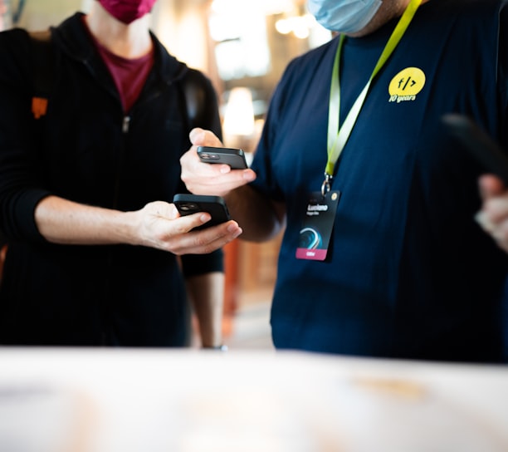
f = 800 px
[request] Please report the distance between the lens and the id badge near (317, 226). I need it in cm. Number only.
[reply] 151.3
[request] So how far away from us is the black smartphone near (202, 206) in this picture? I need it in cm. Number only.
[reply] 133.4
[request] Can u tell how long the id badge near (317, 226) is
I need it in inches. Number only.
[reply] 5.2
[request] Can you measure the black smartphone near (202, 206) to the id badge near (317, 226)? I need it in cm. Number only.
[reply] 27.4
